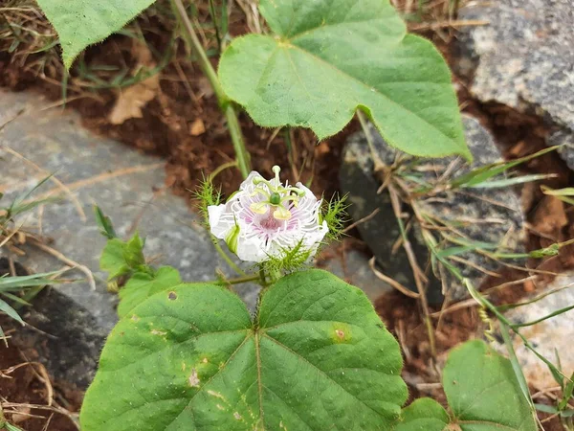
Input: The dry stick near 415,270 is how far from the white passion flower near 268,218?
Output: 0.084 meters or so.
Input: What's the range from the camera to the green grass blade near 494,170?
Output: Its depth is about 0.336 meters.
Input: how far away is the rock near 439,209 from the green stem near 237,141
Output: About 0.089 meters apart.
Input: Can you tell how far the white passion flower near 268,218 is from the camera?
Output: Estimated at 0.292 meters.
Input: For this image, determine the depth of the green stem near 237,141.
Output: Roughly 0.346 meters from the viewpoint.
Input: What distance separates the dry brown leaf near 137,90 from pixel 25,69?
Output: Roughly 0.048 meters in a straight line.
